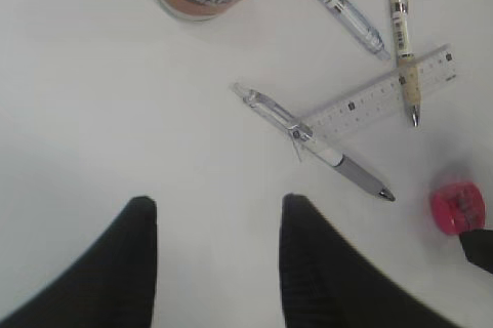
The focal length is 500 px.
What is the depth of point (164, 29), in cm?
33.8
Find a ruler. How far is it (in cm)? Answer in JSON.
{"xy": [377, 98], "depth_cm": 37.7}
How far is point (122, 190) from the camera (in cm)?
32.0
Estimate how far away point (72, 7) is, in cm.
31.9
